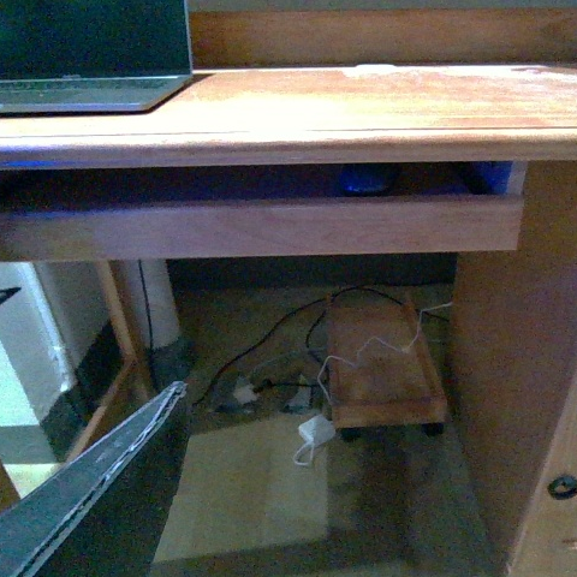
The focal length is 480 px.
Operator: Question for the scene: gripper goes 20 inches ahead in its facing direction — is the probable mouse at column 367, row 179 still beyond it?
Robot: no
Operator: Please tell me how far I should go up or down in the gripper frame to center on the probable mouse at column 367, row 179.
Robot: down: 1.9 inches
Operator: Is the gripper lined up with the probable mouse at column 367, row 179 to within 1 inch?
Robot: no
